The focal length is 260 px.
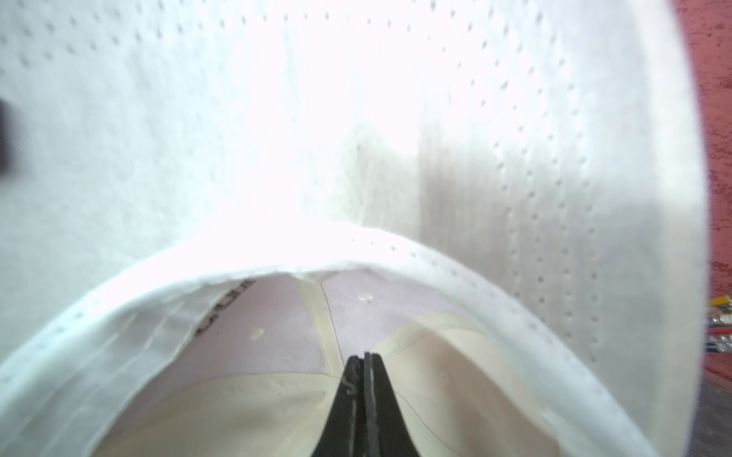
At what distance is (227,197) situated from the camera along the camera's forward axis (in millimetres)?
55

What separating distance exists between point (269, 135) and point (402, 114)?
2.8 cm

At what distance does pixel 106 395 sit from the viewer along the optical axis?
2.59 inches

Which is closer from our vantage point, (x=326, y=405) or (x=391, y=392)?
(x=391, y=392)

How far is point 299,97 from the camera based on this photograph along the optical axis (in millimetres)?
53

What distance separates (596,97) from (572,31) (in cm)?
1.2

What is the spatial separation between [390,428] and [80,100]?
95 millimetres

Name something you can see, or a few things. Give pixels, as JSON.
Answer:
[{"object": "seam tape", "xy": [320, 316]}, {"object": "perforated sweatband", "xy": [276, 257]}]

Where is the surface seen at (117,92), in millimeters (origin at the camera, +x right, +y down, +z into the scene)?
(-49, -25, 52)

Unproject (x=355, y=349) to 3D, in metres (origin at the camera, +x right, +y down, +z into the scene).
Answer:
(-0.003, 0.065, 0.142)

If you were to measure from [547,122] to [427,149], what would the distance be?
23 mm

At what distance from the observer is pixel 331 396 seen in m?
0.138

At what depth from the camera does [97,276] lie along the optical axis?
0.052 m

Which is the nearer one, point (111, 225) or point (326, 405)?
point (111, 225)

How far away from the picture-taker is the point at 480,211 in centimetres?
5.6

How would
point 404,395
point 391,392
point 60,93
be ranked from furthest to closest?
point 404,395, point 391,392, point 60,93

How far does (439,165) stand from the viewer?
0.055 metres

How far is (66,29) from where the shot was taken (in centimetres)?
4.8
